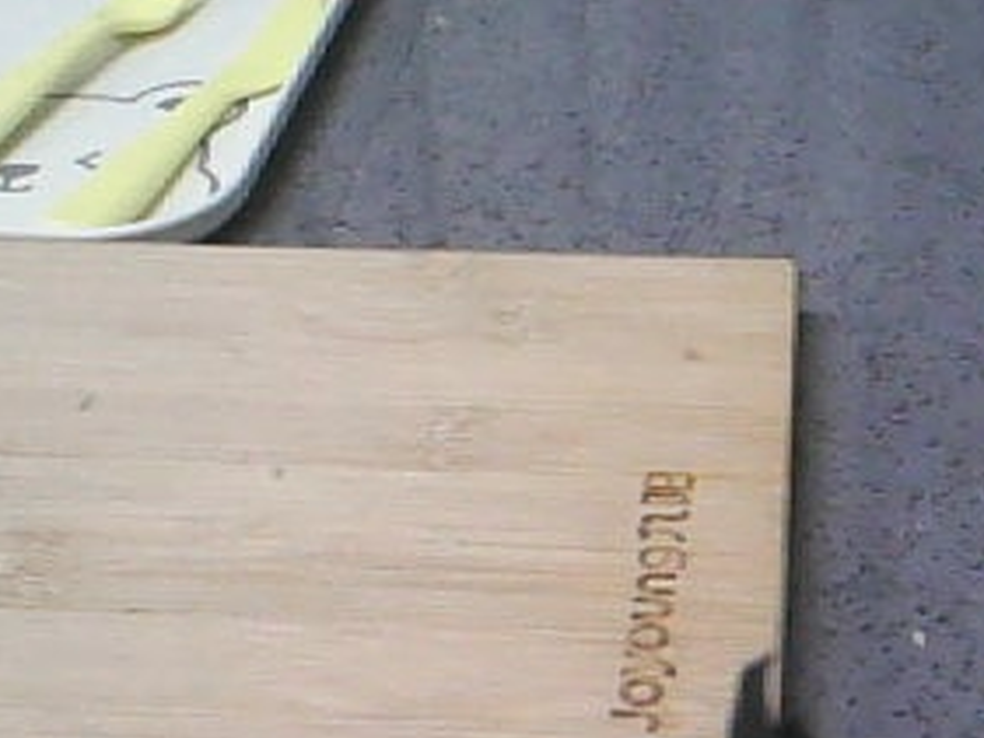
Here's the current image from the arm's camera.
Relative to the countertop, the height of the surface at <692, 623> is 1.7 centimeters.
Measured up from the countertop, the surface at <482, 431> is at 1.6 centimeters.
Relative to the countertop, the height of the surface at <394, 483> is 1.6 centimeters.
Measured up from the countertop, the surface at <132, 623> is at 1.5 centimeters.
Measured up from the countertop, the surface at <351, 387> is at 1.6 centimeters.
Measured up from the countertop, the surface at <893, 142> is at 0.0 centimeters.
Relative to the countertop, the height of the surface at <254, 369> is 1.6 centimeters.
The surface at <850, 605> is 0.0 centimeters above the countertop.
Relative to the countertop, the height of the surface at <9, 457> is 1.6 centimeters.
